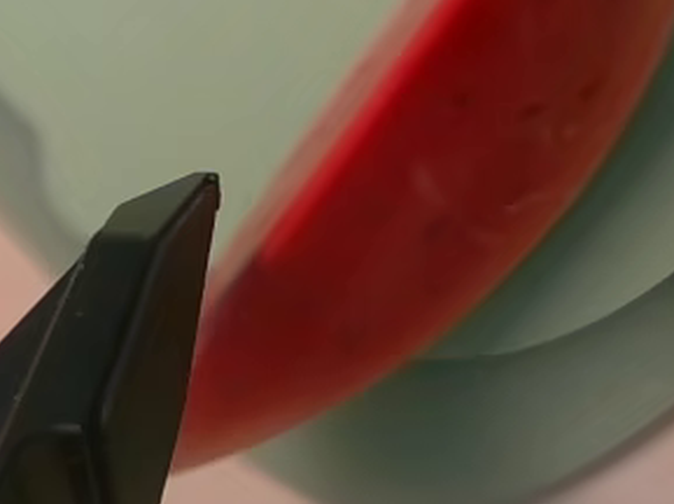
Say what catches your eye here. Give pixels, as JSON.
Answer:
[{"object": "watermelon", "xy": [469, 120]}]

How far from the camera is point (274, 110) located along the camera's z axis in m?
0.189

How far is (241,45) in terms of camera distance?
0.189 m

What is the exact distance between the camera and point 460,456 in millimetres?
189

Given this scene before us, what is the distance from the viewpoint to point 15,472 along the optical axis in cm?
7.9

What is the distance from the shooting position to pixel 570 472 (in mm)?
179

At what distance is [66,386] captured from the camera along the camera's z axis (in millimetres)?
85

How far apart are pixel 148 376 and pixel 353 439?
0.352 feet

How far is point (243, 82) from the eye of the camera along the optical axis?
19.0 cm

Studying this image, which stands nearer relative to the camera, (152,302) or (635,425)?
(152,302)

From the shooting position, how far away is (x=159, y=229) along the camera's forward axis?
10.5 centimetres

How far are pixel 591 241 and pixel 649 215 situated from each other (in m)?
0.012

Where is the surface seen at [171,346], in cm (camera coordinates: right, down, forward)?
(-1.8, 1.0, 10.7)

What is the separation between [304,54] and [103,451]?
11.8 centimetres

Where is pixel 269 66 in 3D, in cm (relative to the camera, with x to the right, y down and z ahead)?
(-1.4, -3.8, 18.8)

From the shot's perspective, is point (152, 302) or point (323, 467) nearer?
point (152, 302)

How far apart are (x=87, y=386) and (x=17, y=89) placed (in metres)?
0.144
